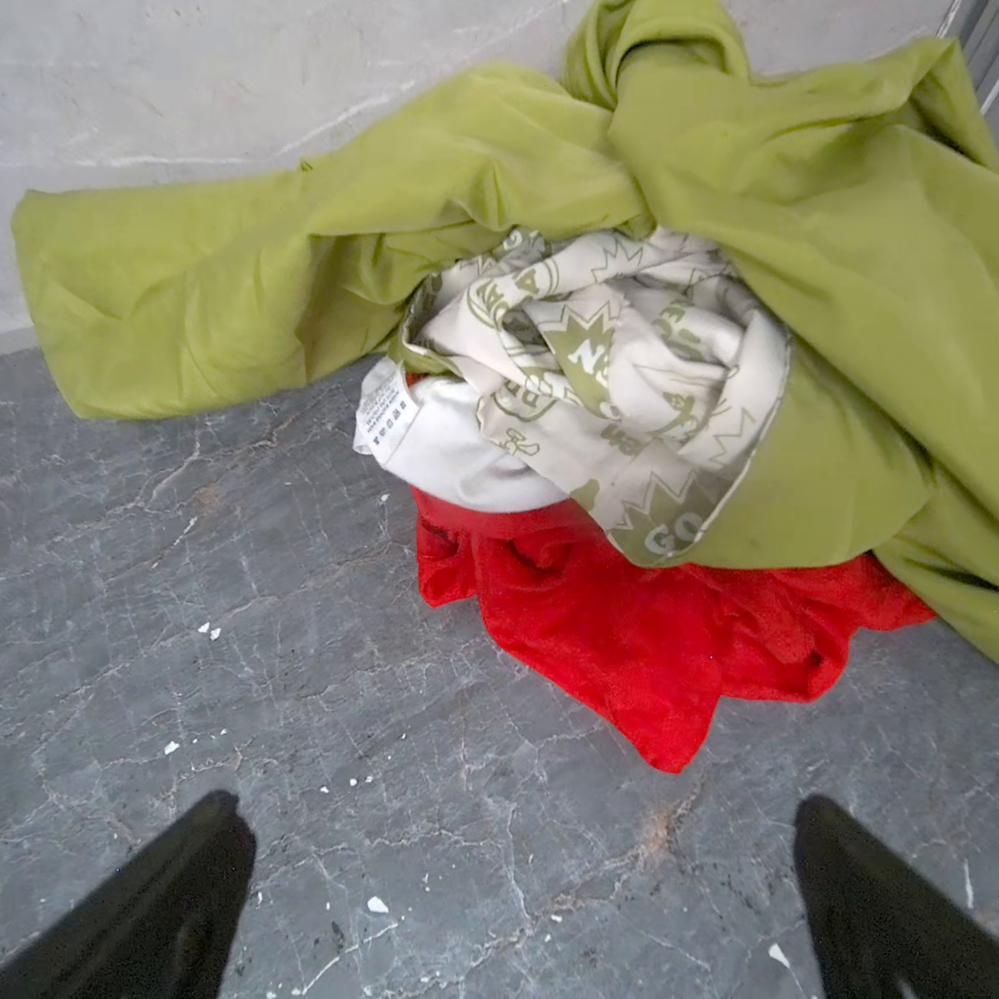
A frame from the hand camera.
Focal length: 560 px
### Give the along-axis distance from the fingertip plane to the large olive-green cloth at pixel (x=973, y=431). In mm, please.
105

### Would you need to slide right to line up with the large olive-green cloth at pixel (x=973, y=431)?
yep

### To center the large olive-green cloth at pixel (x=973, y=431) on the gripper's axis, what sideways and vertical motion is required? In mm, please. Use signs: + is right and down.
(146, -25)

